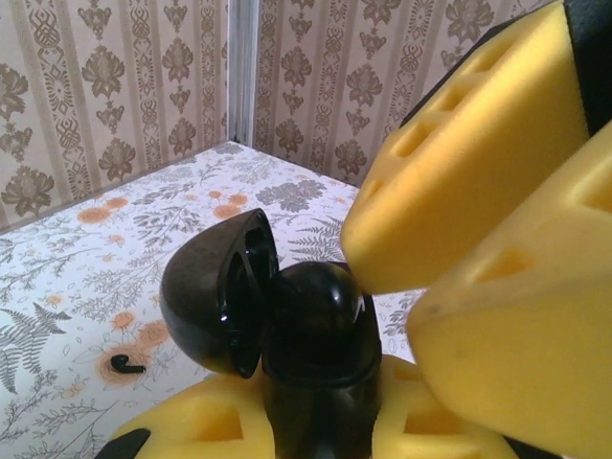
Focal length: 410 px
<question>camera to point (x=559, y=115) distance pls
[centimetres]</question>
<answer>Approx. 7.9 centimetres.</answer>
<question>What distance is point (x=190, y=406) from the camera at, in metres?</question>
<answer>Approx. 0.076 metres.</answer>
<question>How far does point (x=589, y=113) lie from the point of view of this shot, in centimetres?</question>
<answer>Approx. 8.0 centimetres.</answer>
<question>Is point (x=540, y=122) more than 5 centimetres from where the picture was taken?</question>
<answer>Yes.</answer>
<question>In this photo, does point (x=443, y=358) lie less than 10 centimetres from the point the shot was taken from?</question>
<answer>Yes.</answer>
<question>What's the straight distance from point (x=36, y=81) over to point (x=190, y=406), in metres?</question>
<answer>Approx. 0.586 metres.</answer>
